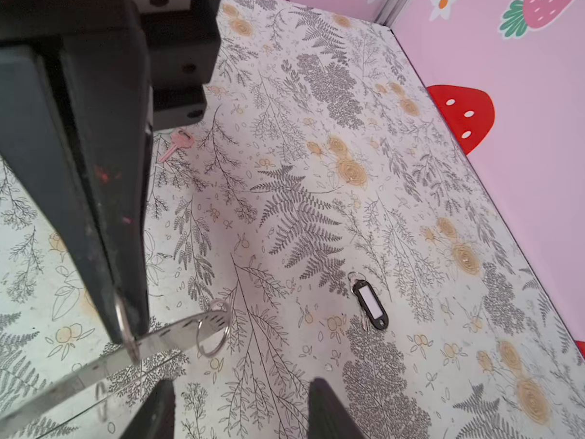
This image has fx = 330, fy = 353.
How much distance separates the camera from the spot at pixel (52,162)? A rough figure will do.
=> About 7 centimeters.
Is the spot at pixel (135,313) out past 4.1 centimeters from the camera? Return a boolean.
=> True
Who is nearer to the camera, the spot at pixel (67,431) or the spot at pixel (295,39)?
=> The spot at pixel (67,431).
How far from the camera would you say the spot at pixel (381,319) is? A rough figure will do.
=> About 34 centimeters.
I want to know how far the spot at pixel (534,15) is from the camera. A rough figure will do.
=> About 53 centimeters.
